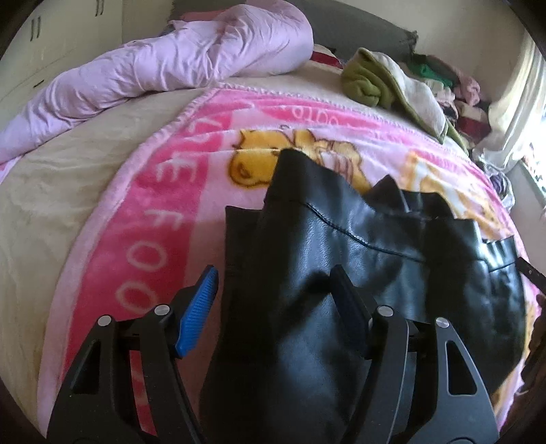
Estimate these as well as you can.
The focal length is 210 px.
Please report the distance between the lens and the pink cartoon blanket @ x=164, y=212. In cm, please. 19.4 centimeters
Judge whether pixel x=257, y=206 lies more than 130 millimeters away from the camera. yes
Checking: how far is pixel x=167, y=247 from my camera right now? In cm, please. 16.8 centimeters
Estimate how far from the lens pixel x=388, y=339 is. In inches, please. 2.2 inches
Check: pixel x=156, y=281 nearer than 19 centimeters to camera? yes
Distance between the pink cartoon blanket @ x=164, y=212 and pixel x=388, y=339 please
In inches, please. 8.2 inches
